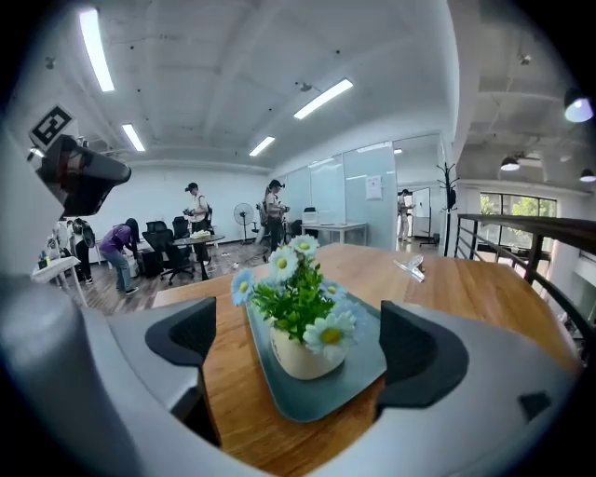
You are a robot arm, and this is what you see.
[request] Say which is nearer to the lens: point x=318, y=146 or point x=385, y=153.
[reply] point x=385, y=153
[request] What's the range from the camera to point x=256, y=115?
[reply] ~3.13 meters
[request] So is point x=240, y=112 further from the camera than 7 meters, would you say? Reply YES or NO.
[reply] NO
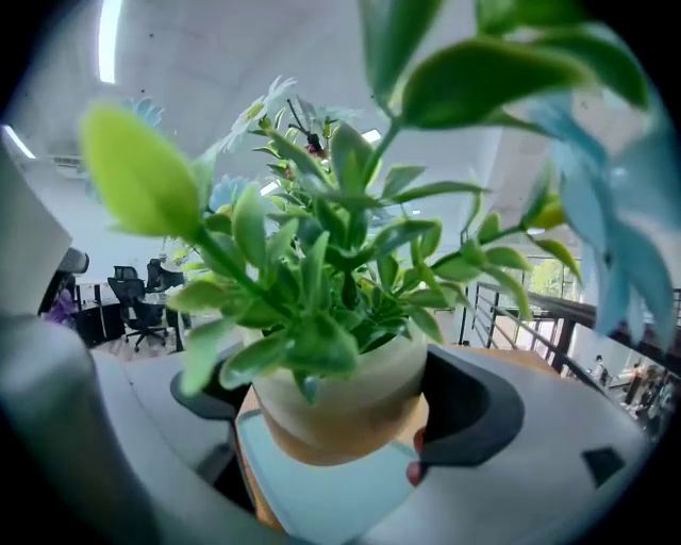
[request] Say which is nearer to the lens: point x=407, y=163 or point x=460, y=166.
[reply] point x=460, y=166
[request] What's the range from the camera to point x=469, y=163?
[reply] ~1.97 meters
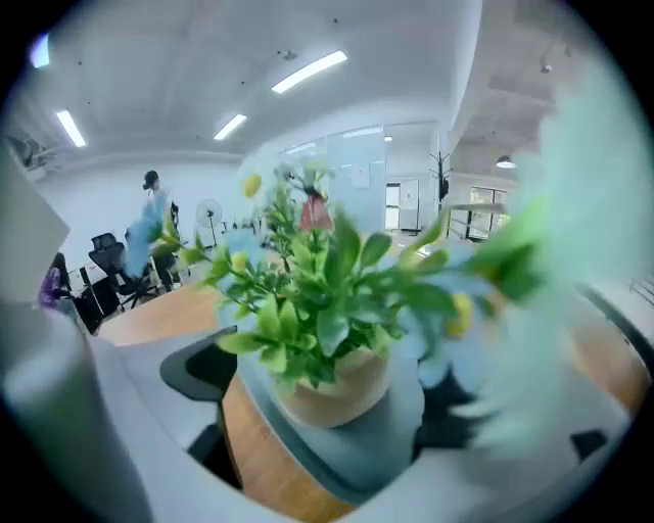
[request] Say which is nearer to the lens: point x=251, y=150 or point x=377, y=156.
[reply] point x=377, y=156
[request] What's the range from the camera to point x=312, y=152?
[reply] ~2.99 meters
